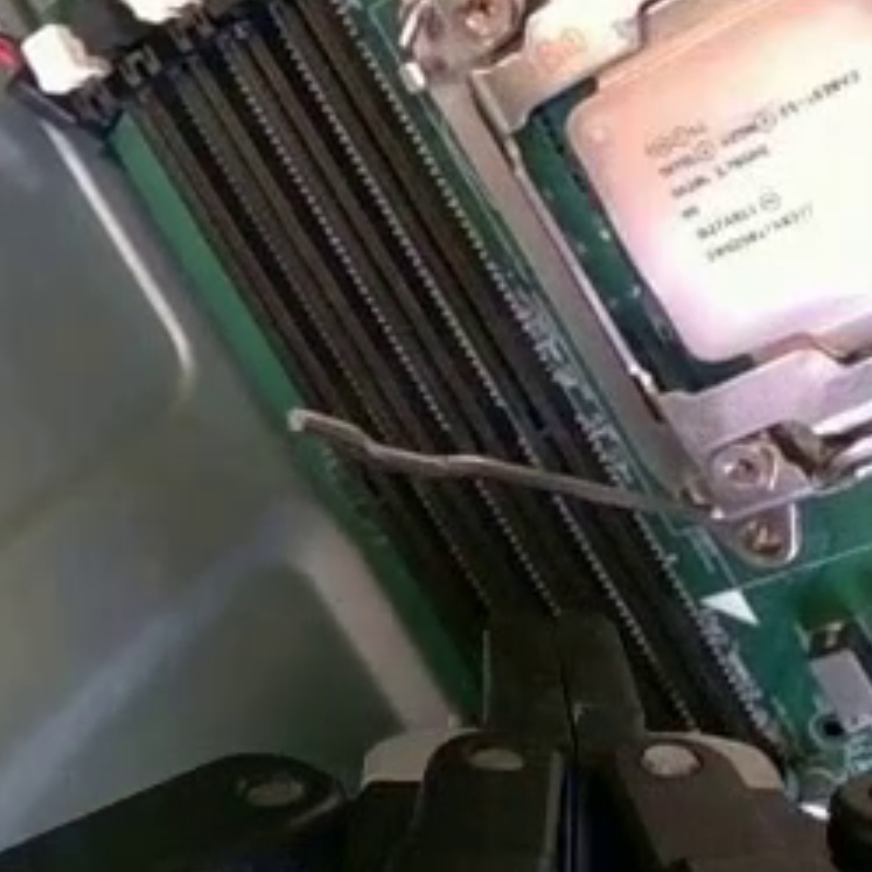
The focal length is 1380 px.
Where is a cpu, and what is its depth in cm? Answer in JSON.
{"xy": [800, 166], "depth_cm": 16.6}
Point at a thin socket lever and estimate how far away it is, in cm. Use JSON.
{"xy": [467, 471], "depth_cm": 20.6}
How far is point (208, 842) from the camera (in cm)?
9.7
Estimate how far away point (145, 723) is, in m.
0.18
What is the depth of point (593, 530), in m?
0.20
